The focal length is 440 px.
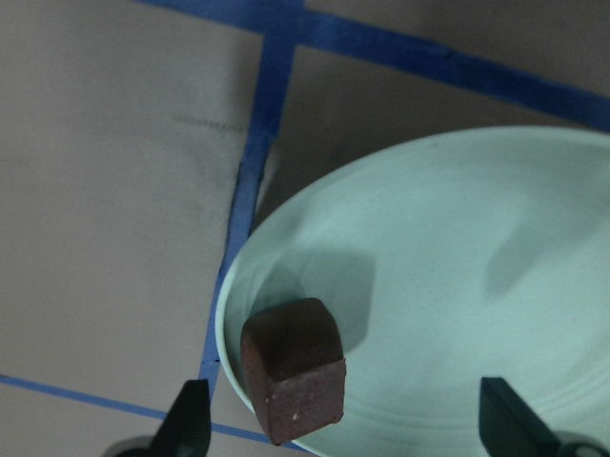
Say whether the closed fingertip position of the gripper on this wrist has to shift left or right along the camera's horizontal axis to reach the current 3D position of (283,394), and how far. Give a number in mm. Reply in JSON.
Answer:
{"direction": "left", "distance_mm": 21}

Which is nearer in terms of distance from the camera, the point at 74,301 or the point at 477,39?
the point at 477,39

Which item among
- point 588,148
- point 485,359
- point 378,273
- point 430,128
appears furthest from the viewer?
point 485,359

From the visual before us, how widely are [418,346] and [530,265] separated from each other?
63mm

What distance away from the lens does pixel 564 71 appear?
13.4 centimetres

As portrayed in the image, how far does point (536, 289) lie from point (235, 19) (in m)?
0.15

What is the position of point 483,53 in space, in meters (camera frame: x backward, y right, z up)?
(-0.133, 0.053, 0.053)

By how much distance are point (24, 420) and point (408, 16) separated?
32.5cm

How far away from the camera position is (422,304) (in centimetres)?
19.0

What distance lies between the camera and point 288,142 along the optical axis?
15.5 cm

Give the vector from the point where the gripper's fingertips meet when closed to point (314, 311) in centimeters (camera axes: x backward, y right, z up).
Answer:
(-1.0, -1.0, 2.6)

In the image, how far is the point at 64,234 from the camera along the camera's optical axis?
18.9 centimetres

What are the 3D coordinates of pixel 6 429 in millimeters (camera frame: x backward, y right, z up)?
(-295, -205, -137)

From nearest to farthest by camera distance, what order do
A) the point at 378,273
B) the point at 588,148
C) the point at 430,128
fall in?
the point at 588,148 → the point at 430,128 → the point at 378,273

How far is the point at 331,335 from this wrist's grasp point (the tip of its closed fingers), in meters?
0.02

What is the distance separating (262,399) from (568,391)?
149 mm

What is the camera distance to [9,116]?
15.8 centimetres

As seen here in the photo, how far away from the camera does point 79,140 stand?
0.529 feet

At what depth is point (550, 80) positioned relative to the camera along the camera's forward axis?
0.445 ft

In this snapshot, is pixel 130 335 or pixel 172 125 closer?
pixel 172 125

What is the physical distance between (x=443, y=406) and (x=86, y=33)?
0.23 metres

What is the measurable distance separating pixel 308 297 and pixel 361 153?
2.49 inches

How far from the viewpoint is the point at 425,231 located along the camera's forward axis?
16.8cm

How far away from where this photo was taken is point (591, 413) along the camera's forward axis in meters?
0.21

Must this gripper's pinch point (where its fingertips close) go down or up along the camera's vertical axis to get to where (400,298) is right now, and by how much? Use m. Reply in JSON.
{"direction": "up", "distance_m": 0.028}

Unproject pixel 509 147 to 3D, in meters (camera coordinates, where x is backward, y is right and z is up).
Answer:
(-0.133, 0.060, 0.024)

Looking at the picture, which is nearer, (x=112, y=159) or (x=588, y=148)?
(x=588, y=148)
